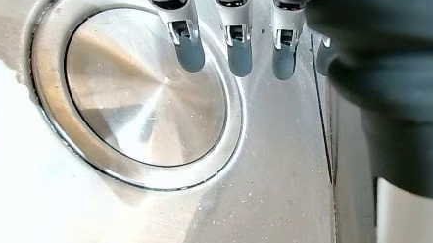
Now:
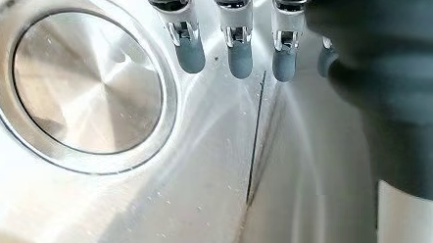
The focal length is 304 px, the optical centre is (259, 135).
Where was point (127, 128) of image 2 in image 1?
[201, 130]
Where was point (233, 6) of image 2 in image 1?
on the gripper
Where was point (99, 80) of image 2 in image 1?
[159, 84]
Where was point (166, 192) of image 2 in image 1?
[255, 190]
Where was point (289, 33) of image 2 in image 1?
on the gripper
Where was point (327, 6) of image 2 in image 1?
on the gripper
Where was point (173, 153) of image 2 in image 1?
[251, 146]
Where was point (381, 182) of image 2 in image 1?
on the gripper
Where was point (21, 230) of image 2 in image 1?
out of view
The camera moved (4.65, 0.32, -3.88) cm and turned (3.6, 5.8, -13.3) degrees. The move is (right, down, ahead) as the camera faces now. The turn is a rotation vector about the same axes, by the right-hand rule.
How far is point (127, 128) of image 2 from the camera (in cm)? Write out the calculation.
Match in image 1: (201, 130)
Lens distortion: small
Corrected for the turn = (201, 130) rotated by (-3.6, -5.8, 13.3) degrees = (169, 132)
Disparity in x = 169 − 127 = 42 px
Pixels from centre = 169 − 259 = -90 px
Depth = (focal length × move right − pixels from centre × move ahead) / disparity = (304 × 4.65 − (-90) × (-3.88)) / 42 = (1413.6 − 349.2) / 42 = 1064.4 / 42 = 25.3 cm
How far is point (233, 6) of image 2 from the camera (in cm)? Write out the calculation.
Match in image 1: it moves with the camera, so can't triangulate
Estimated depth ≈ 14.4 cm
